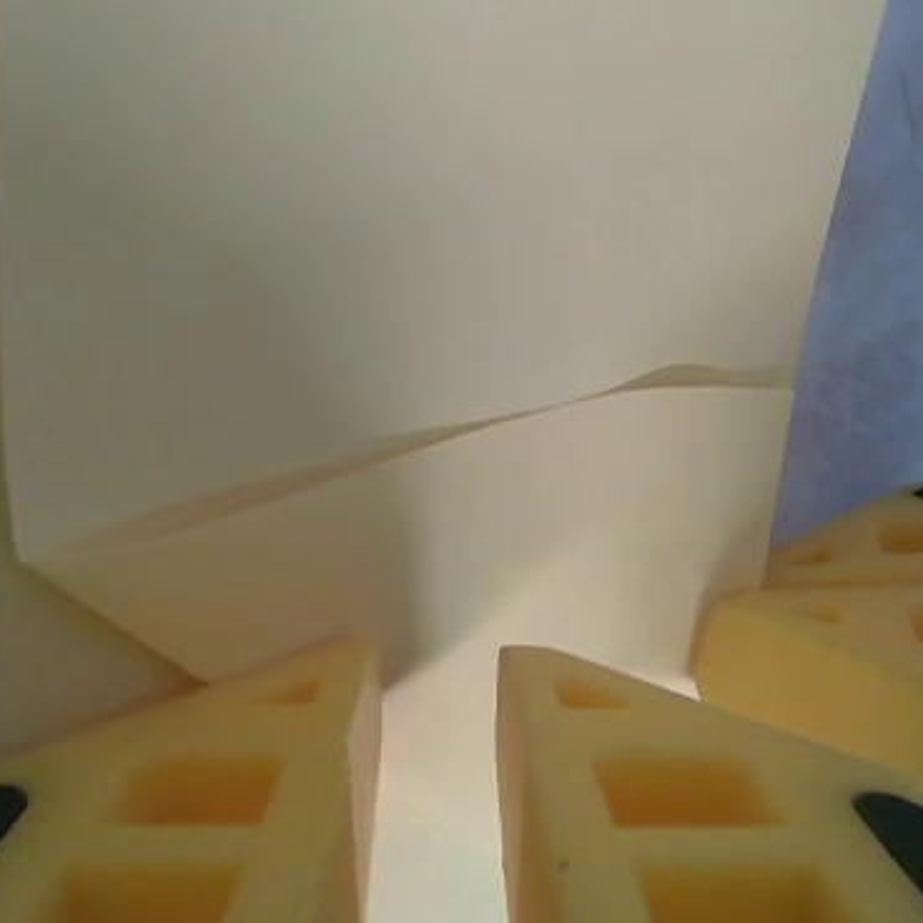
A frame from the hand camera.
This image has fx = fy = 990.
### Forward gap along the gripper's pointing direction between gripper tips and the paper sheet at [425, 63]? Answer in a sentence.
To be level with the paper sheet at [425, 63], the gripper must still advance 17 mm.

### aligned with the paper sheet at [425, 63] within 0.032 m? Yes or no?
no

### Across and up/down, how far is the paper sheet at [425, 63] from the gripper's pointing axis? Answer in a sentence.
To line the gripper up with the paper sheet at [425, 63] in its own frame, it should move 2 mm left and 55 mm up.

